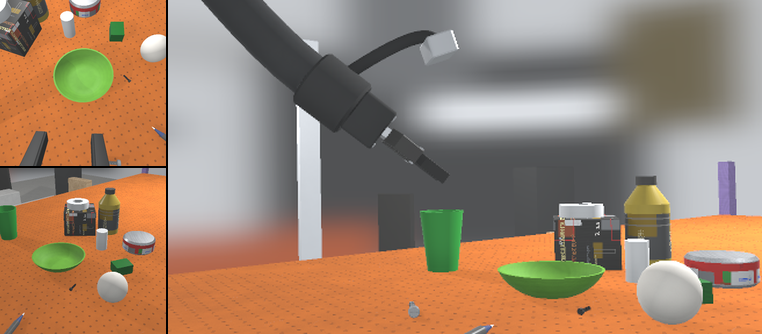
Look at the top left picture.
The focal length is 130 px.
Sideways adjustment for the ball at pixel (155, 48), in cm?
Right 15.3 centimetres
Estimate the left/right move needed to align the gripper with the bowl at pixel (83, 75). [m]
Right 0.012 metres
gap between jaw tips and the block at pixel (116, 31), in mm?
Approx. 277 millimetres
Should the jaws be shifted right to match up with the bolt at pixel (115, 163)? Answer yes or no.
Yes
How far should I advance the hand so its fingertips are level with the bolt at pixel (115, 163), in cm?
Approx. 4.6 centimetres
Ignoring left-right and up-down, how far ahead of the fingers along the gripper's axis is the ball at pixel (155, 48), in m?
Approx. 0.182 metres
